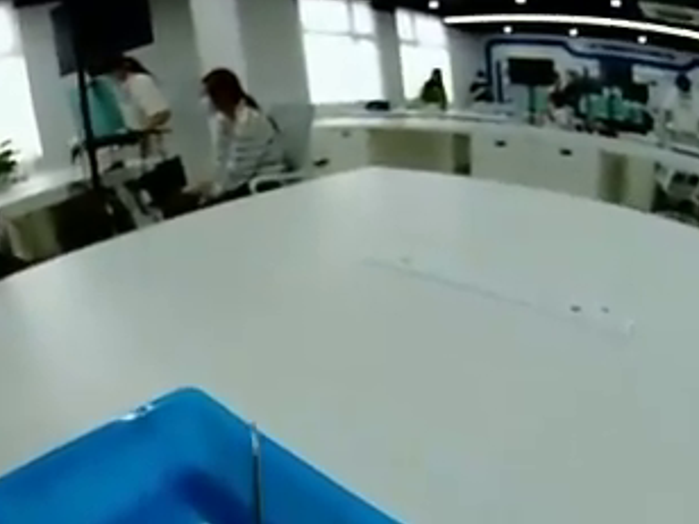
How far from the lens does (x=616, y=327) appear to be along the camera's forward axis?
1.267 ft

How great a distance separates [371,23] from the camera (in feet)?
17.554

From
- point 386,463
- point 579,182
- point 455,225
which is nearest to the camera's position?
point 386,463

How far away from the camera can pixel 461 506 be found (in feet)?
0.695

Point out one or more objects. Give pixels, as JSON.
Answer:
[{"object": "tweezers", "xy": [257, 504]}]

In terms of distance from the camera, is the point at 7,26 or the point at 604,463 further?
the point at 7,26

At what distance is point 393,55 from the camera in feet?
18.531

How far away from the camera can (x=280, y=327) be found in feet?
1.310

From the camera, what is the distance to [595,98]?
4483 mm

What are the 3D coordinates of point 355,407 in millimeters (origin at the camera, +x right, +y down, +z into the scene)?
(5, 91, 294)

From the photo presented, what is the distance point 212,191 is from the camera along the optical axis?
2097 mm

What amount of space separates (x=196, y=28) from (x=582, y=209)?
3.829 metres

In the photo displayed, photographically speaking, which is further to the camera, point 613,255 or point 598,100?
point 598,100

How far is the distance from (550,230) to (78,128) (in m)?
1.681

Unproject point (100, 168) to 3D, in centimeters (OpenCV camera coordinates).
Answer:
(-110.4, -46.7, 195.9)

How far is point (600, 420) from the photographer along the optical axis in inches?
10.61

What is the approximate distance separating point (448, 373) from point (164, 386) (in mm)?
204

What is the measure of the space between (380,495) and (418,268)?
325mm
